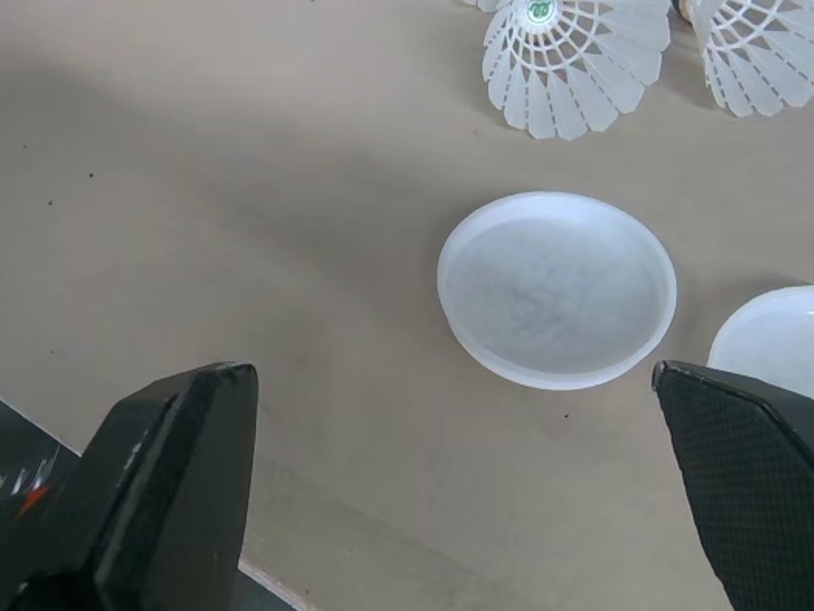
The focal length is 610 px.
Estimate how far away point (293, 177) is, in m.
0.210
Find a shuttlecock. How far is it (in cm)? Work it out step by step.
Position in the image: (579, 31)
Opposite edges: (486, 44), (667, 44)
Apparent span = 667 - 486 = 181 px
Physical span ≈ 6.7 cm
Depth = focal length * physical span / apparent span = 610 * 6.7 / 181 = 22.6 cm
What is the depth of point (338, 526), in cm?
14.3
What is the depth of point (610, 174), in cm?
19.5
